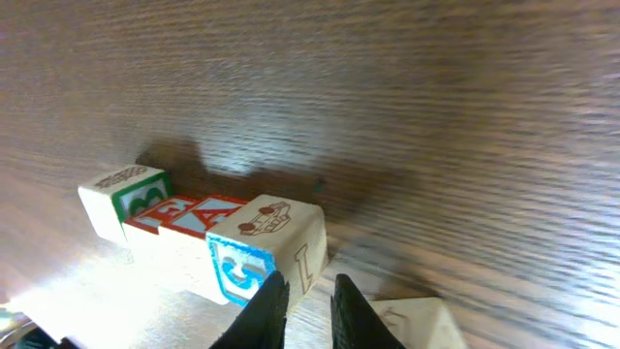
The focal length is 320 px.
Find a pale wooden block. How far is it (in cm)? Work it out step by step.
Position in the image: (126, 190)
Endpoints: (90, 220), (170, 183)
Span in the image = sqrt((170 - 90)^2 + (220 - 183)^2) = 88 px
Actual span: about 4.2 cm
Depth = focal length * actual span / span in the image = 320 * 4.2 / 88 = 15.3 cm
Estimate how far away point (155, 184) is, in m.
0.15
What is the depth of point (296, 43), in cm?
9.5
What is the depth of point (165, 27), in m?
0.12
